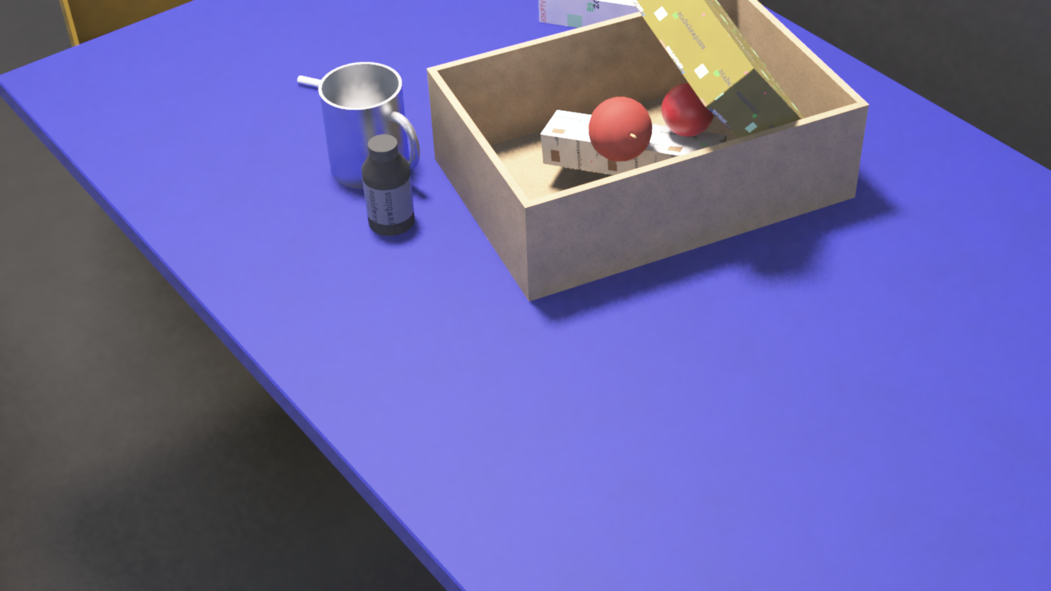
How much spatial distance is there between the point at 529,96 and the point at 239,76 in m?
0.38

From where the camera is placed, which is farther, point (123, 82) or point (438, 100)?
point (123, 82)

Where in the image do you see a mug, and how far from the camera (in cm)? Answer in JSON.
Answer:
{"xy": [364, 121], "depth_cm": 156.1}

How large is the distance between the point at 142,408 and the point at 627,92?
3.738 ft

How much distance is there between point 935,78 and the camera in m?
1.87

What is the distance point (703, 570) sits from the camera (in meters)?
1.23

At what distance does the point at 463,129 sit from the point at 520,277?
16.6cm

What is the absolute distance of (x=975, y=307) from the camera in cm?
145.4

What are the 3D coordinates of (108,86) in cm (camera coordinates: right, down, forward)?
(-50.0, -25.1, 178.3)

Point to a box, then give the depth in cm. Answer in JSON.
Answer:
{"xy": [719, 64], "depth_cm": 141.1}

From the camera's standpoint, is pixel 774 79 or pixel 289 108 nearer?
pixel 774 79

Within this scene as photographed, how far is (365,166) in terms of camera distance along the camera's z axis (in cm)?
152.2

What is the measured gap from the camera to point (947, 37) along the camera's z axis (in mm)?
1821

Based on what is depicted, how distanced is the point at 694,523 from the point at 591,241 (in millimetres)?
326

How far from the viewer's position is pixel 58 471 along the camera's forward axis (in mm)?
2355

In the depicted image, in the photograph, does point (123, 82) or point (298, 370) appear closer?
point (298, 370)

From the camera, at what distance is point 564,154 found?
5.166ft

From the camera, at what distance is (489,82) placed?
1.61m

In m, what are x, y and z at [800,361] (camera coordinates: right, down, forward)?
(0.260, 0.063, 1.406)
